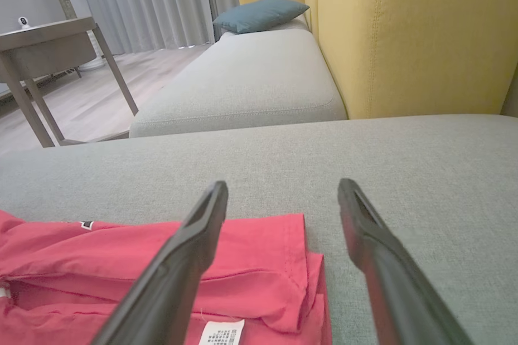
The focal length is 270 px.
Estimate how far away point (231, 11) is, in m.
1.741
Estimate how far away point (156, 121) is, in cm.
68.2
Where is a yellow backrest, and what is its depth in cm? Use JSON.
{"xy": [423, 6], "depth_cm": 46.4}
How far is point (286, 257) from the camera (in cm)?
22.3
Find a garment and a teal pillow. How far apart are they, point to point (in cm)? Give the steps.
Garment: at (34, 292), depth ≈ 23.2 cm
Teal pillow: at (254, 16), depth ≈ 157.8 cm
Offset across the image ≈ 97.9 cm
Depth offset = 157.8 − 23.2 = 134.6 cm
Straight-line distance = √(offset across the image² + depth offset²) = √(97.9² + 134.6²) = 166.4 cm
